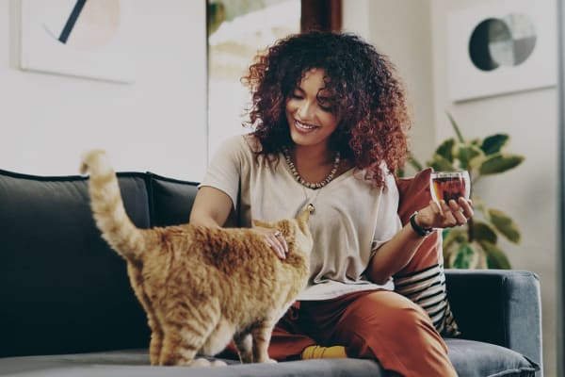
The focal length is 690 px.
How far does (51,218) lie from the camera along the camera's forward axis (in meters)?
1.74

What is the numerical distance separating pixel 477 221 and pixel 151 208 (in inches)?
74.7

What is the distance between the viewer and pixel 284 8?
3381 millimetres

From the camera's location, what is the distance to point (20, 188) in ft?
5.69

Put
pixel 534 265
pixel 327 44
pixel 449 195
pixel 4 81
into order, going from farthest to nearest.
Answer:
1. pixel 534 265
2. pixel 4 81
3. pixel 327 44
4. pixel 449 195

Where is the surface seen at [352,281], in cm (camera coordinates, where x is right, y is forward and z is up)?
(17, 171, -23)

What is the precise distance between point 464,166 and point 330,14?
1057mm

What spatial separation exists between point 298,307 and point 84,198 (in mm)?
644

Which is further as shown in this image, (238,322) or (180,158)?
(180,158)

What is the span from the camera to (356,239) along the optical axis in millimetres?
1717

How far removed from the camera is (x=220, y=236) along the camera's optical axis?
130 cm

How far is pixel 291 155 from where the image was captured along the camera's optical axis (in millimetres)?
1793

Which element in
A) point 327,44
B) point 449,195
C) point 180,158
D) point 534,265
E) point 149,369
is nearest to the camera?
point 149,369

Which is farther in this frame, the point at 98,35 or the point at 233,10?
the point at 233,10

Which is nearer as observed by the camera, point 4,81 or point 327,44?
point 327,44

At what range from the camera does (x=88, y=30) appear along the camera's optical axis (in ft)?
8.05

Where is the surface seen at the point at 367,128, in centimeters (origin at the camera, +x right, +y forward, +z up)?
(22, 180, 16)

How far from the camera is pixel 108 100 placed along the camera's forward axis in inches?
98.8

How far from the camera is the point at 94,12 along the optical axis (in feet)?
8.07

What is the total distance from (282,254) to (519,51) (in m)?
2.56

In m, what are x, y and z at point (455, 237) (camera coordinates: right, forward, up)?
(0.86, 3.41, -0.24)

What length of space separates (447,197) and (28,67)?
4.98 feet

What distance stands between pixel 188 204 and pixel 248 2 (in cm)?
150
